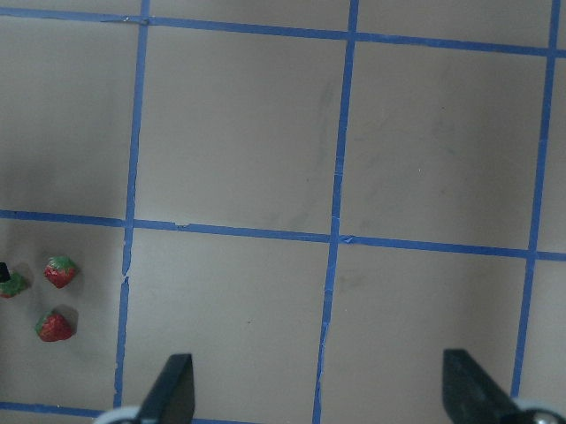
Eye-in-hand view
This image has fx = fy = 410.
* **d(the spot at pixel (360, 25), the spot at pixel (307, 315)) (centimeters):** 34.8
* **estimated depth of the spot at pixel (360, 25) (centimeters):** 47.7
* **the spot at pixel (528, 35) z distance from camera (centimeters):** 47.7
* **the spot at pixel (1, 311) depth from viewpoint (centimeters):** 49.3
